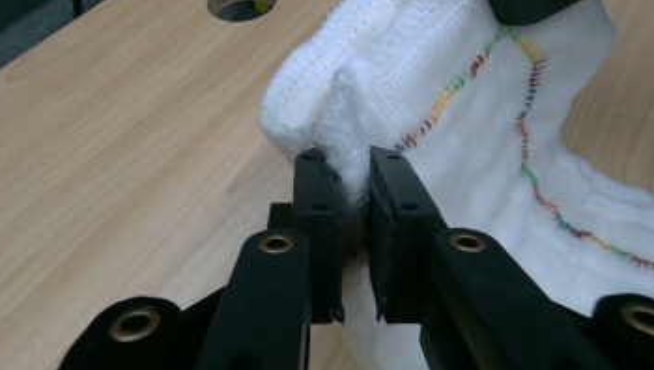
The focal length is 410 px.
Q1. camera to the cloth at column 501, row 128 distance pls
Use cm.
A1. 14.6

Q2. Depth ordering question: the surface at column 34, row 107 in front of the surface at column 597, row 219 relative to the camera? Answer yes or no.
A2. No.

Q3. How far is the cloth at column 501, row 128 to the surface at column 651, row 156? Use cm.
A3. 12.5

Q4. Is the surface at column 651, row 156 located more distant from the camera compared to the surface at column 322, row 86? Answer yes or no.
A4. Yes.

